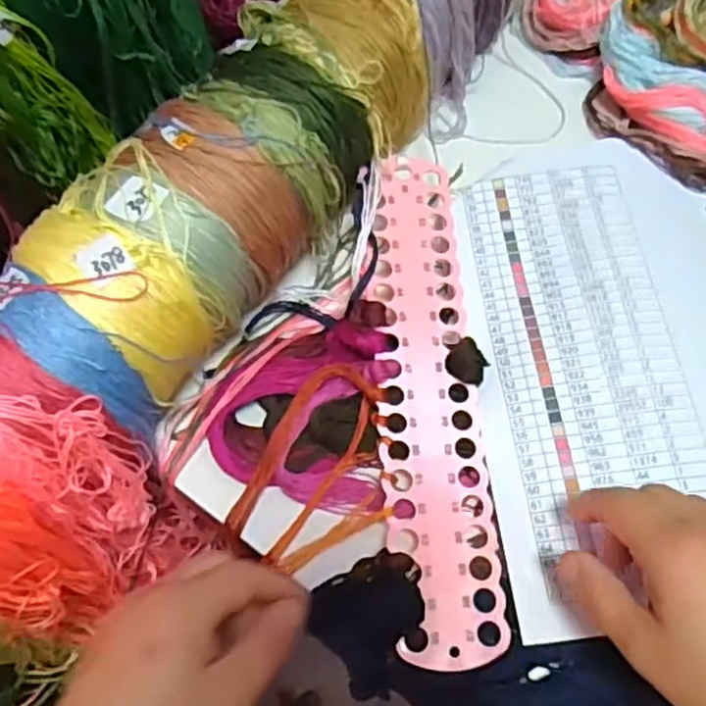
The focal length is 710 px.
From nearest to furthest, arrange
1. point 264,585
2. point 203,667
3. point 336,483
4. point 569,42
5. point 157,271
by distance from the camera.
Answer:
point 203,667 → point 264,585 → point 157,271 → point 336,483 → point 569,42

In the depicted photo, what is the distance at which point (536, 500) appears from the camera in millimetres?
379

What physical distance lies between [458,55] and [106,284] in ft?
0.957

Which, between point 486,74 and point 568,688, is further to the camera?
point 486,74

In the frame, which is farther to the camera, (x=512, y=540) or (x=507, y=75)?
(x=507, y=75)

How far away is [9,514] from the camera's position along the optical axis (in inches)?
12.30

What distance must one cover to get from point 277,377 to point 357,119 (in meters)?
0.156

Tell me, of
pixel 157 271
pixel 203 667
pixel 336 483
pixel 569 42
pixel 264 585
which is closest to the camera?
pixel 203 667

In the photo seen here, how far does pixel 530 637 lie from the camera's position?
351 millimetres

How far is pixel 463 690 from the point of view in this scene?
0.345 m

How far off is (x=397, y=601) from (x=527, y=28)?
1.401 ft

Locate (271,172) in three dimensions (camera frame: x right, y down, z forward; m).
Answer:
(-0.044, -0.096, 0.377)

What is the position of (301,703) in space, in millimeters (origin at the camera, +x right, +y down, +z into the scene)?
(-90, 611, 1238)

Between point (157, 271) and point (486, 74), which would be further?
point (486, 74)

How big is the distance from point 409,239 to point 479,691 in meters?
0.249

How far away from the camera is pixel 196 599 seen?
0.908 ft

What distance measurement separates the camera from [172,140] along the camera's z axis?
366 mm

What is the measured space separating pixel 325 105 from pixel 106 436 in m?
0.214

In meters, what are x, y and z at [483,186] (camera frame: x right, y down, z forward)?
(0.085, -0.108, 0.463)

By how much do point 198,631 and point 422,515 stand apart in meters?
0.141

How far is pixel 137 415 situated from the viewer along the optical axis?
13.95 inches

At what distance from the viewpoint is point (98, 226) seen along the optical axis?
0.340 meters

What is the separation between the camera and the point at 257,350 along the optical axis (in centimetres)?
41.7
